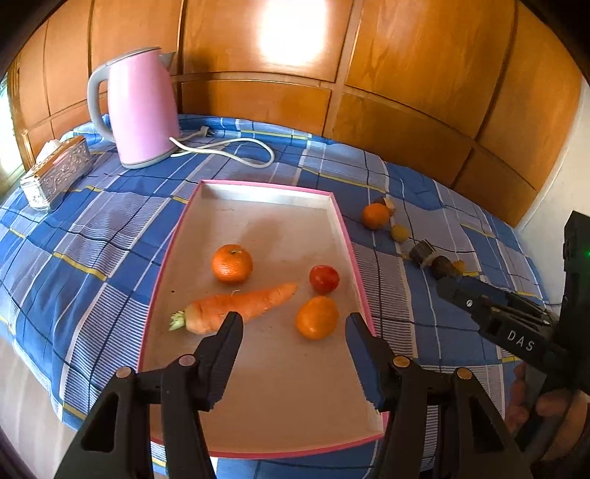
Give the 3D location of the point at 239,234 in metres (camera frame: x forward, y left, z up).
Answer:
(0.265, 0.064, 0.026)

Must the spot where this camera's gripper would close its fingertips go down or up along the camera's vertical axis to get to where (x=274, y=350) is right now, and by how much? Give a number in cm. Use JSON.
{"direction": "down", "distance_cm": 4.6}

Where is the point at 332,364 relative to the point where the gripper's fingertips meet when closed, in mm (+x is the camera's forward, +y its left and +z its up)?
(52, -35, -60)

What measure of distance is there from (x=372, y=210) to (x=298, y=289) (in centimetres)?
16.5

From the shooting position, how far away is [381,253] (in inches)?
11.56

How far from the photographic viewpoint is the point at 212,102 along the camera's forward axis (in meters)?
0.428

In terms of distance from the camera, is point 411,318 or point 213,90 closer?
point 411,318

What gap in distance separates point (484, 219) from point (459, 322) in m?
0.387

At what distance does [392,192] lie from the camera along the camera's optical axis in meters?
0.399

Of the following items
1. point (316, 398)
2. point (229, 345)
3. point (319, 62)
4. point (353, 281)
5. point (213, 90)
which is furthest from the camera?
point (213, 90)

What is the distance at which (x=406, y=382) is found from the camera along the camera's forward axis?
62 millimetres

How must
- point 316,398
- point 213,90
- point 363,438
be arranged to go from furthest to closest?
point 213,90 > point 316,398 > point 363,438

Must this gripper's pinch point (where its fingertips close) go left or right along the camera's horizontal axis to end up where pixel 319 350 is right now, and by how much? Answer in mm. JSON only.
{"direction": "right", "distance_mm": 24}

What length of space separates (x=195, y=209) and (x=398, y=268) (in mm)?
274

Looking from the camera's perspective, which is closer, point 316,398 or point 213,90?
point 316,398

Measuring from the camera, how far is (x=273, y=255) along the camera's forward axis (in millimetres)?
253

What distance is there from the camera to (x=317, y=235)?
28.5cm

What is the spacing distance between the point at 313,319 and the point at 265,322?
4.7 cm

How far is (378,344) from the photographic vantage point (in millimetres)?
86

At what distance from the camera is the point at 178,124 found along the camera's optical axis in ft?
1.220

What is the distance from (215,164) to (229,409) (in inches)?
14.75

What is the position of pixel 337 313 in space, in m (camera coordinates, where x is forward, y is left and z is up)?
(0.193, -0.039, -0.050)

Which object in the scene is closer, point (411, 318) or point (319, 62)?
point (411, 318)

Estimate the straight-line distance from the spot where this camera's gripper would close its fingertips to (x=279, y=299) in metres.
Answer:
0.067

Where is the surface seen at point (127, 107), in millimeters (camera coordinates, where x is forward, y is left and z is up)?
(253, 295, 264)

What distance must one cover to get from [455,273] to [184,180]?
0.445m

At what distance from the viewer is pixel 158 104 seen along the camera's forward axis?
0.289m
